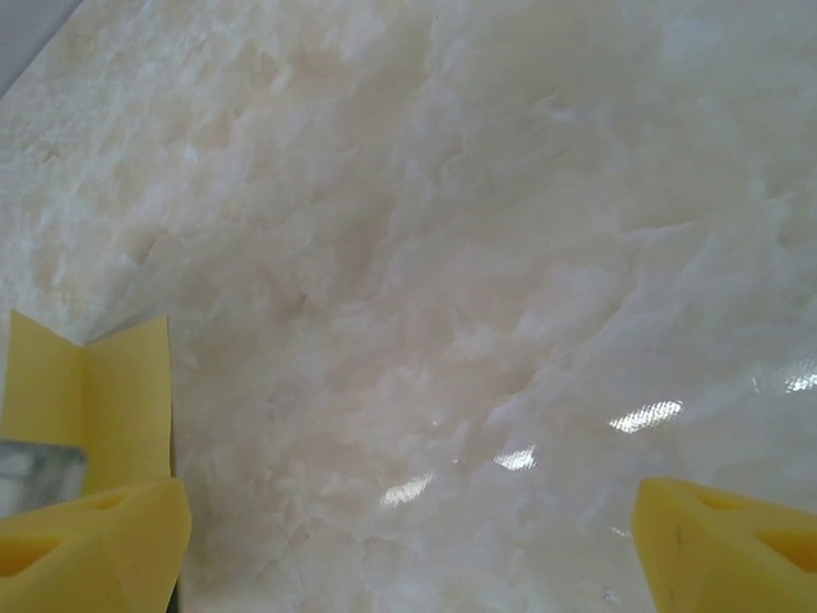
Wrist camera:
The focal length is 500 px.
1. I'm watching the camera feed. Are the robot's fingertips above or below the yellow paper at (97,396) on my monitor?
In the frame, the robot's fingertips are below the yellow paper at (97,396).
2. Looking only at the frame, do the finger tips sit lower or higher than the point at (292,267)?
The finger tips are lower in the frame.
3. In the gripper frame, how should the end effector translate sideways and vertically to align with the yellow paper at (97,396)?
The sideways and vertical offset from the gripper's axis to the yellow paper at (97,396) is 19.9 cm to the left and 11.5 cm down.
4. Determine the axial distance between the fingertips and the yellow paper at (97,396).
The yellow paper at (97,396) is 19.6 cm ahead.
